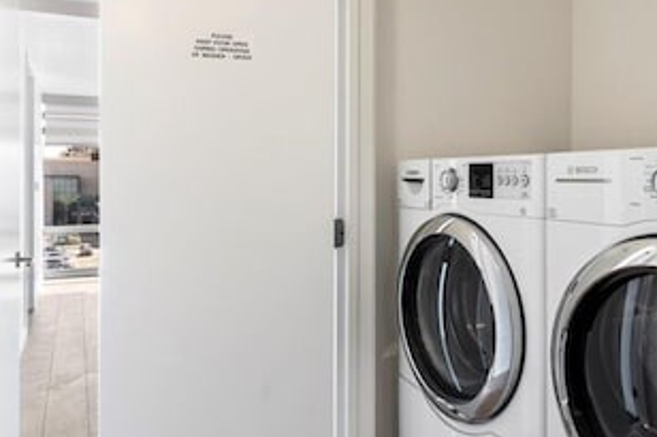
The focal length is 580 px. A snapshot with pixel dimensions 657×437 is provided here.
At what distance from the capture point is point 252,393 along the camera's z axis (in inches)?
67.6

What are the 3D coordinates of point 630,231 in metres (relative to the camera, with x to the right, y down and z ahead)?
(0.56, 0.02, 1.04)

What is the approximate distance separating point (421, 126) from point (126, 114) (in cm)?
98

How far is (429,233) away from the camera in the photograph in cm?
168

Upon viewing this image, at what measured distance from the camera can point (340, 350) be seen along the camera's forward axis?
6.09ft

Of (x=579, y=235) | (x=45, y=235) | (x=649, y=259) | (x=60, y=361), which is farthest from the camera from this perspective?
(x=45, y=235)

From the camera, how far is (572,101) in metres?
2.31

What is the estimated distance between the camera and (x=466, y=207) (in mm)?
1535

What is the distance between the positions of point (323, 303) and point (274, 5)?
902 millimetres

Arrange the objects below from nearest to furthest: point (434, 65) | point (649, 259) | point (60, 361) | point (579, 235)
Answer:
point (649, 259)
point (579, 235)
point (434, 65)
point (60, 361)

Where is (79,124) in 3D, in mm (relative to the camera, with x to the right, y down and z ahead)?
(-3474, -1338, 8494)

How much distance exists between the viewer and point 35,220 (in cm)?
561

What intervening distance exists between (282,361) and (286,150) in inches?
24.7

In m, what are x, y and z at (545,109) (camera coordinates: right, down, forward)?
(0.87, -0.44, 2.25)

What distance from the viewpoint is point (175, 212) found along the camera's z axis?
5.41ft

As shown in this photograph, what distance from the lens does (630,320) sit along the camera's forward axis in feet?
3.59

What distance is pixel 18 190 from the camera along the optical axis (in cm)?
238

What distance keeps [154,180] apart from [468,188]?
2.81ft

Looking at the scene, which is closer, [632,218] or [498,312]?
[632,218]

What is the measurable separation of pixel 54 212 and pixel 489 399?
870 centimetres

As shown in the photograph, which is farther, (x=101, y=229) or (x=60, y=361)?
(x=60, y=361)

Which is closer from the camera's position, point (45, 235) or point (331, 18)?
point (331, 18)

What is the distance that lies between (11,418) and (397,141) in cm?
172
